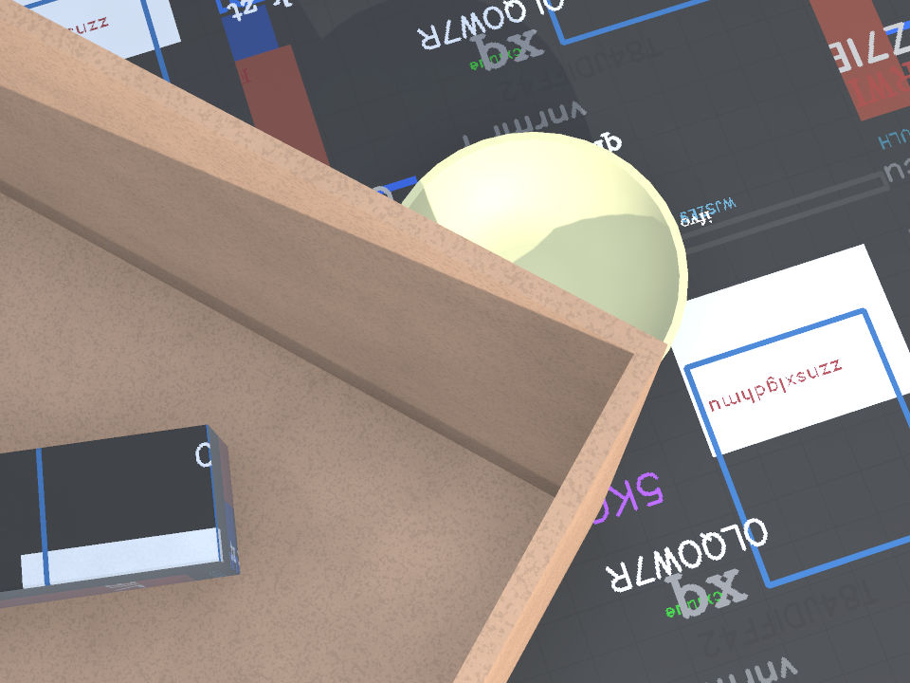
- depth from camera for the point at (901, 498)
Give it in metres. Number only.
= 0.530
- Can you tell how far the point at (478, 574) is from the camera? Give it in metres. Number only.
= 0.524
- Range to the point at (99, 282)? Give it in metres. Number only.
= 0.557
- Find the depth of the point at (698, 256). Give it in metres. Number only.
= 0.556
